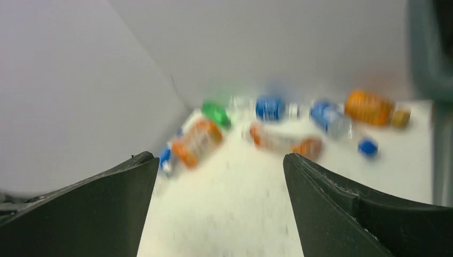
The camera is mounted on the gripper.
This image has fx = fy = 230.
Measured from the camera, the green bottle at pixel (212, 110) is 78.4 centimeters away.
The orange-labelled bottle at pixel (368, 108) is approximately 6.0 centimeters in width.
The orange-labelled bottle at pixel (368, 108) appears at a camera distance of 48.0 centimeters.
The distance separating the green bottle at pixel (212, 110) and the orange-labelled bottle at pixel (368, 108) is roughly 45.7 centimeters.
